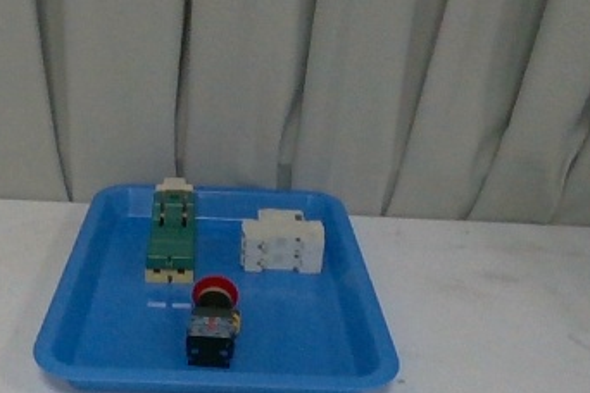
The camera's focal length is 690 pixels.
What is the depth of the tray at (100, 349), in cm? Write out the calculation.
Actual size ≈ 25.6 cm
Opposite edges: (60, 282), (377, 297)
Size in the image = √((377 - 60)² + (297 - 282)²) = 317 px
Distance = focal length · actual size / size in the image = 690 · 25.6 / 317 = 55.7 cm
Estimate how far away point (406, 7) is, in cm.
61.3
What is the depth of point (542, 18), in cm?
61.7
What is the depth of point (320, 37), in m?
0.632
